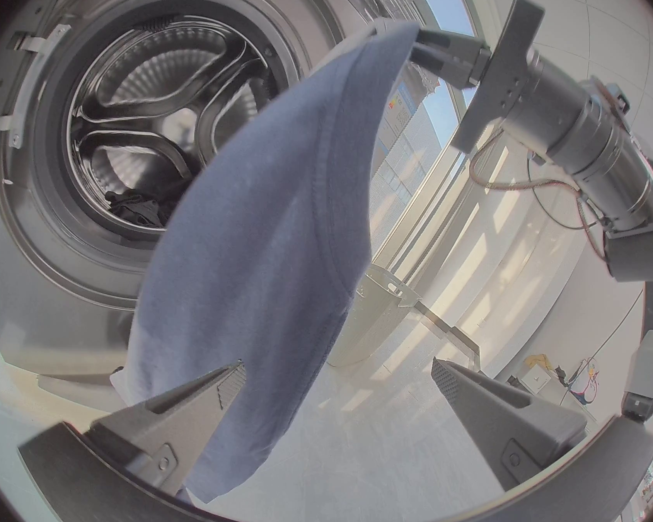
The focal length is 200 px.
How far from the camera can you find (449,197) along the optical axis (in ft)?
5.983

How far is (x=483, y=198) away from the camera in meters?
1.897

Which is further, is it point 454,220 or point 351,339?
point 454,220

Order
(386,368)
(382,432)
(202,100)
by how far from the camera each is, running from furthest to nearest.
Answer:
1. (386,368)
2. (382,432)
3. (202,100)

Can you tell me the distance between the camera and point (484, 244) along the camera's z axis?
1877 millimetres

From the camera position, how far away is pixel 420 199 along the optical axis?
6.003ft

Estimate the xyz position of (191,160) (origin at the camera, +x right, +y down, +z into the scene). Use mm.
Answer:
(-303, -226, 372)

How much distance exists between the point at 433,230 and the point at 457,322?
1104 mm

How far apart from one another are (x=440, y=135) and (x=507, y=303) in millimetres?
1988

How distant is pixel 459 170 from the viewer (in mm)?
1747

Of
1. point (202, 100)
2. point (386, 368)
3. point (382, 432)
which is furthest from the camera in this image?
point (386, 368)

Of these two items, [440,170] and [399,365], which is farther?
[440,170]

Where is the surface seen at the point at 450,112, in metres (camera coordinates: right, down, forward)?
(1.163, -1.427, 1.434)

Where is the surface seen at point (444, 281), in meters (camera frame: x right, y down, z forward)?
(1.363, 0.233, 2.103)

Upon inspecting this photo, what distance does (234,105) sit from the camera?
372 millimetres

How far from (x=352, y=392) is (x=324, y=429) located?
0.197 m

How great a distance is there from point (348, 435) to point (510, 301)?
7.964ft

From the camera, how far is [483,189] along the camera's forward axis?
6.250ft

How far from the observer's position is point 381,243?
1.996 metres

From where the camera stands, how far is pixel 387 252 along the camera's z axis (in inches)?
76.94

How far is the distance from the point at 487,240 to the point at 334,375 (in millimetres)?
2262

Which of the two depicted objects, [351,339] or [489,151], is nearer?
[351,339]

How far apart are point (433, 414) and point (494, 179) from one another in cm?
254.2
